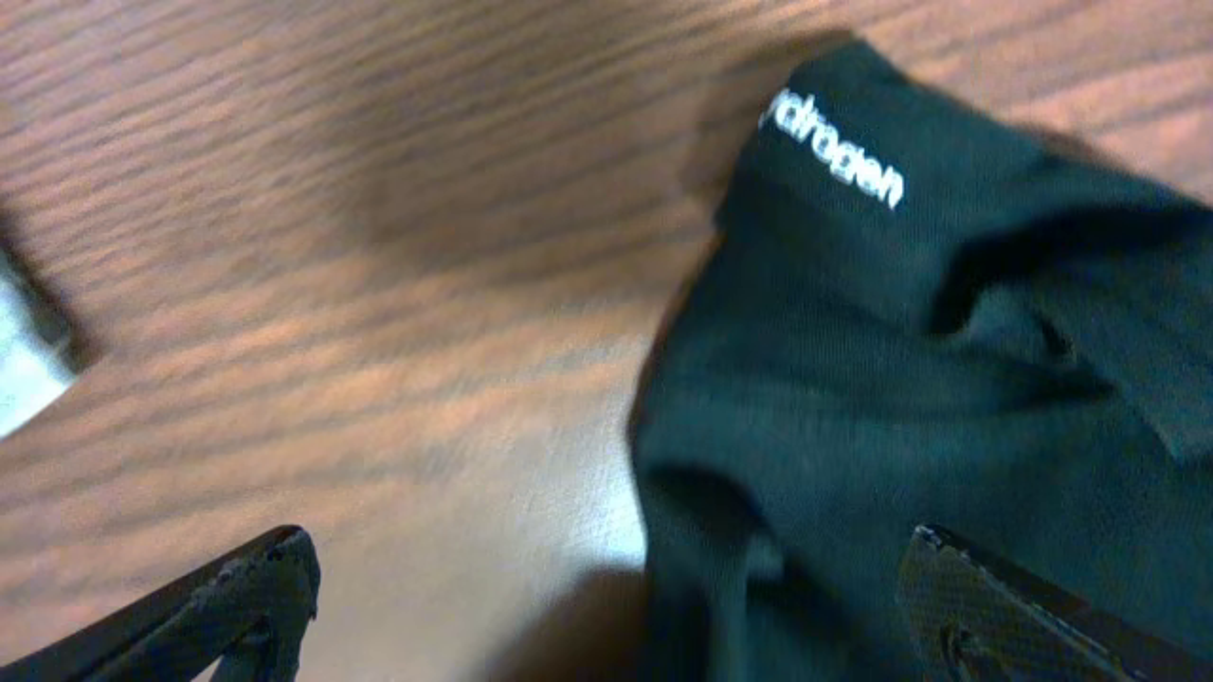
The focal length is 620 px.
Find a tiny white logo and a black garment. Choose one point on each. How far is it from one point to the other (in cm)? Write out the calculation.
Tiny white logo: pixel (857, 169), depth ≈ 15.2 cm
Black garment: pixel (933, 366), depth ≈ 16.9 cm
Gap across the image ≈ 5.7 cm
Depth gap = 16.9 − 15.2 = 1.7 cm
Straight-line distance = √(gap across the image² + depth gap²) = √(5.7² + 1.7²) = 5.9 cm
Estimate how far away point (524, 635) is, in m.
0.185
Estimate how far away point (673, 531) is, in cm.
16.8
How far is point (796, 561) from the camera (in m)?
0.175
